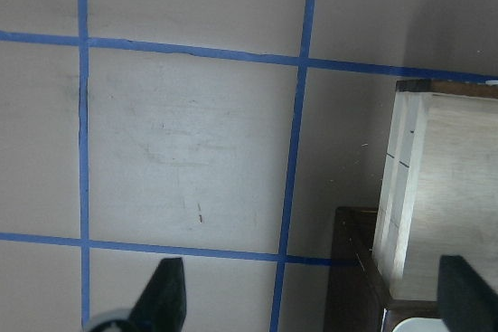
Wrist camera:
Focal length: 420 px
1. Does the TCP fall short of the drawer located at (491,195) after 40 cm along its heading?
no
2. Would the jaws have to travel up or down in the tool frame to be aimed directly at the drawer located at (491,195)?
down
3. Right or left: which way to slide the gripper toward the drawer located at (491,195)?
right
